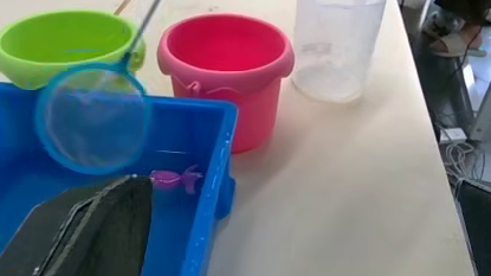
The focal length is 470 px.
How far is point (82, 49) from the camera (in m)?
0.394
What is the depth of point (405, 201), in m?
0.381
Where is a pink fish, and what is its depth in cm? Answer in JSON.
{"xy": [165, 180], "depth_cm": 35.0}
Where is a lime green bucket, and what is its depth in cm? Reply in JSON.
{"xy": [43, 44], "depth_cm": 38.0}
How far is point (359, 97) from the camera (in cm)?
49.9
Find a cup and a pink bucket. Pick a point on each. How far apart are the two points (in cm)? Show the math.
Cup: pixel (346, 20), depth ≈ 43.3 cm
Pink bucket: pixel (230, 58), depth ≈ 43.8 cm
Offset in the image plane ≈ 11.4 cm
Depth offset = 43.8 − 43.3 = 0.5 cm
Straight-line distance = √(offset in the image plane² + depth offset²) = √(11.4² + 0.5²) = 11.4 cm
